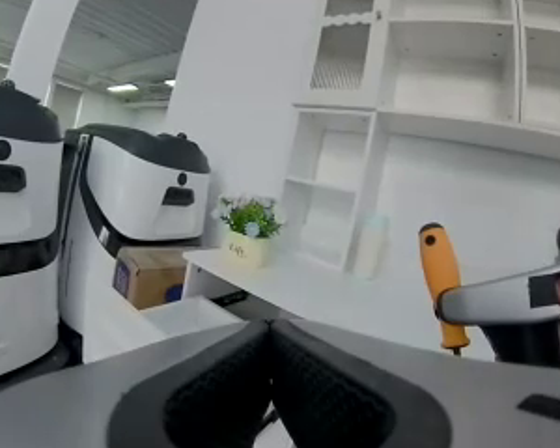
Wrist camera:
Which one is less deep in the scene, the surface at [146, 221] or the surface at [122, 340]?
The surface at [122, 340] is in front.
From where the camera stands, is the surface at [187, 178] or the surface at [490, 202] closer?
The surface at [490, 202].
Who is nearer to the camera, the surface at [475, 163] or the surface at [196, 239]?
I'd say the surface at [475, 163].
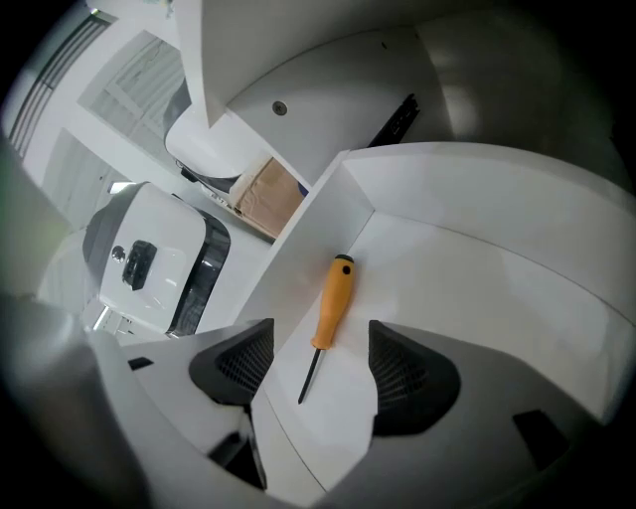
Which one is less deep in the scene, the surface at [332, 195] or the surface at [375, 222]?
The surface at [332, 195] is in front.
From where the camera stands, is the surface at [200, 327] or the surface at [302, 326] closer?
The surface at [302, 326].
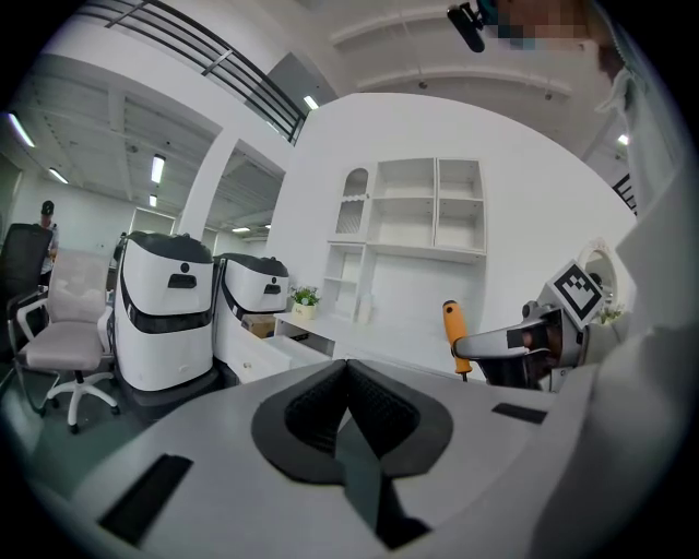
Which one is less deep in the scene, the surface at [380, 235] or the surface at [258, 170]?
The surface at [380, 235] is in front.
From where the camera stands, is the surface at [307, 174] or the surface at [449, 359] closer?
The surface at [449, 359].
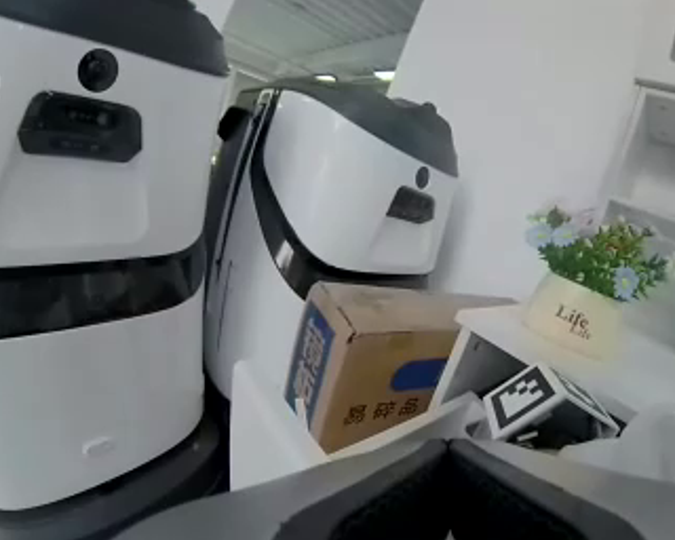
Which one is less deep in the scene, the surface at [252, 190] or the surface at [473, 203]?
The surface at [252, 190] is in front.
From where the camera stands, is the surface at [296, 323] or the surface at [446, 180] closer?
The surface at [296, 323].
